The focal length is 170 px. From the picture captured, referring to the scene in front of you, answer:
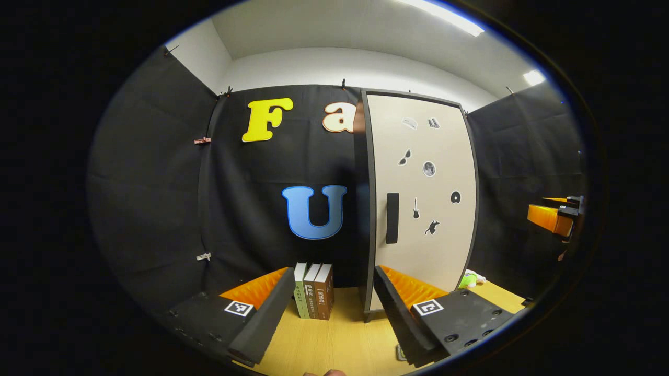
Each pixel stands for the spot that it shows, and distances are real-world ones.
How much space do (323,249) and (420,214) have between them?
22.35 inches

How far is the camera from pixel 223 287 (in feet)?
2.063

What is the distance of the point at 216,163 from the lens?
0.715m

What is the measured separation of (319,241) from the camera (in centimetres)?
81.9

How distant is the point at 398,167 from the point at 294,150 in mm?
590

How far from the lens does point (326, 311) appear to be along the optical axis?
1.556 ft

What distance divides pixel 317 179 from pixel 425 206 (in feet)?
1.841

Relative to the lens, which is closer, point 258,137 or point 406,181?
point 406,181

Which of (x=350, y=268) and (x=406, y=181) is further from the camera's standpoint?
(x=350, y=268)

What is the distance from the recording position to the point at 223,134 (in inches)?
29.18

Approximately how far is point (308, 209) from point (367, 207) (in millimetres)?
438

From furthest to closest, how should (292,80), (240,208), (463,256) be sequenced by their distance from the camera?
(292,80) > (240,208) > (463,256)

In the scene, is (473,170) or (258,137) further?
(258,137)

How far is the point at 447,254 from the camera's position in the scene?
0.412m

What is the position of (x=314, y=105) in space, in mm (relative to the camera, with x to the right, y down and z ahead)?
(-114, -573, 872)

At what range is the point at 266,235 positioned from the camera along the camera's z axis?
771mm

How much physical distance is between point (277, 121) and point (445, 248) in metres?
1.014

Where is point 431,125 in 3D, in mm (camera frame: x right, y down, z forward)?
(306, -231, 422)

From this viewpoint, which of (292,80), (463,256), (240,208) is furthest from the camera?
(292,80)

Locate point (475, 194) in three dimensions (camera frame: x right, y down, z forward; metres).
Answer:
(0.474, 0.017, 0.410)

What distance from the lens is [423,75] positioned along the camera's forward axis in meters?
0.911

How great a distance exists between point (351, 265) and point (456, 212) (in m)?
0.626

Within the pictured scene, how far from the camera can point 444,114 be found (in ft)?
1.380
